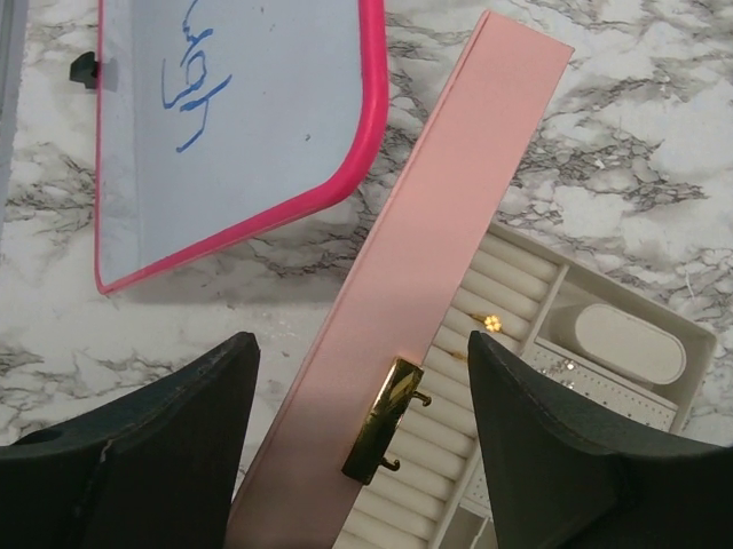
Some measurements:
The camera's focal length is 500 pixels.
Point x=16, y=142 sits 389 millimeters from the camera.
The distance from the camera to point x=573, y=440 is 69 millimeters.
The distance from the camera to point x=80, y=119 is 390 millimeters.
Seen from the camera, of point x=187, y=103 and point x=42, y=483 the further one is point x=187, y=103.
